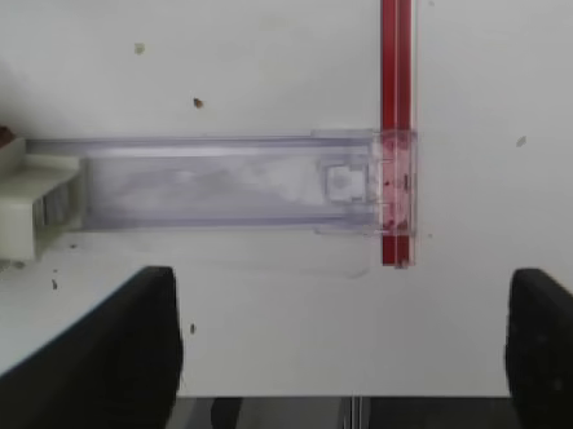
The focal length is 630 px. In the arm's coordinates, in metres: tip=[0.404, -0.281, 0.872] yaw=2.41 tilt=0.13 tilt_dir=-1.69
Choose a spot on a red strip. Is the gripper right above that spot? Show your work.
Red strip: at (397, 91)
Where the gripper would land: (366, 154)
Error right in the picture ≈ 0.010 m
Error up in the picture ≈ 0.023 m
Picture right, in the arm's axes = (cos(yaw), sin(yaw)) = (cos(2.41), sin(2.41)) = (-0.744, 0.668)
Picture up, in the arm's axes = (-sin(yaw), cos(yaw)) = (-0.668, -0.744)
Move = error right * picture right + error up * picture up = 0.010 * (-0.744, 0.668) + 0.023 * (-0.668, -0.744) = (-0.023, -0.010) m
Target = tip + move = (0.404, -0.281) + (-0.023, -0.010) = (0.381, -0.291) m
Distance to move = sqrt((-0.023)^2 + (-0.010)^2) = 0.025 m
Lined up (within 0.02 m)? 0.025 >= 0.02, so no
